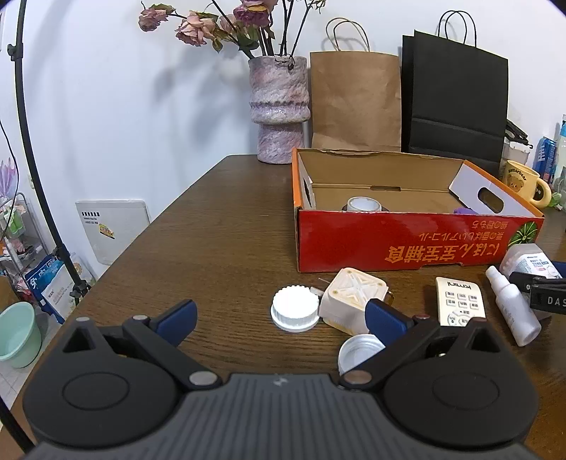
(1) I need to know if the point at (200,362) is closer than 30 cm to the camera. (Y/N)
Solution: Y
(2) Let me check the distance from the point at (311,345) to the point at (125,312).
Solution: 17.8 cm
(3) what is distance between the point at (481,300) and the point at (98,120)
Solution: 106.7 cm
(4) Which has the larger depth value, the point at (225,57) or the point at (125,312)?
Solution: The point at (225,57)
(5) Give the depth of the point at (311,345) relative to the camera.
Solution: 19.1 cm
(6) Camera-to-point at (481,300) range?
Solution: 18.2 cm
